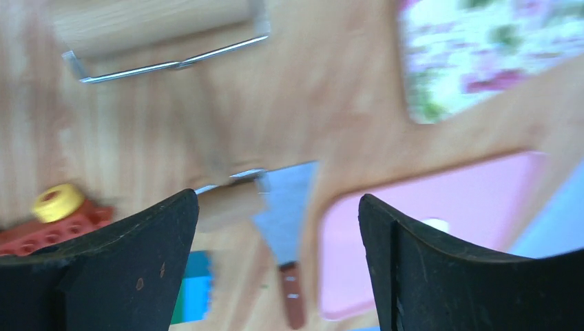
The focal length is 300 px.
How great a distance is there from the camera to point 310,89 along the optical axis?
240 millimetres

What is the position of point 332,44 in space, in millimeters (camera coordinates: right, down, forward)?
(34, -92, 227)

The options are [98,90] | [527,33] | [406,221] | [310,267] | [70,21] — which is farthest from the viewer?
[310,267]

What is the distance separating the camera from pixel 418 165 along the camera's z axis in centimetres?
32.5

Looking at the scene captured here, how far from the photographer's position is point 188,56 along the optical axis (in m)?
0.200

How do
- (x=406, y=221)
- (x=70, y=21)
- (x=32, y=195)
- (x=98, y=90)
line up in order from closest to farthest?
(x=406, y=221) → (x=70, y=21) → (x=98, y=90) → (x=32, y=195)

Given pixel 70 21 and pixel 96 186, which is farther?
pixel 96 186

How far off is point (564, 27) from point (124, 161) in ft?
1.374

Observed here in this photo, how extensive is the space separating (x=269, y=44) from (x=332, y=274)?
0.939ft

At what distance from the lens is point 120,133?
211mm

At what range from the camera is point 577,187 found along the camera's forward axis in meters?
0.445

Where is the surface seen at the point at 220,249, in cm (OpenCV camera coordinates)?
(-7.0, 8.7, 29.9)

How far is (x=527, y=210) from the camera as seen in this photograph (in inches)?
17.86

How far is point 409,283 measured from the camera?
8.6 cm

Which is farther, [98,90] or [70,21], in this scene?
[98,90]

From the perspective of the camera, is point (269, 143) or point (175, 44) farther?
point (269, 143)

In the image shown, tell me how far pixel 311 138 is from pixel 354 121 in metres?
0.043

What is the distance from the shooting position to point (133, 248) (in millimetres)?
83

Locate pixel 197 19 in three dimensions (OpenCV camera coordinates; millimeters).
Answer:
(-59, -94, 191)

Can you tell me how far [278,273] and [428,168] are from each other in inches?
8.18

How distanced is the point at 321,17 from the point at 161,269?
19.5 centimetres

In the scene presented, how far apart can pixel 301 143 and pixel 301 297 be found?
212 mm

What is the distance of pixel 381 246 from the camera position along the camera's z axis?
0.359 ft
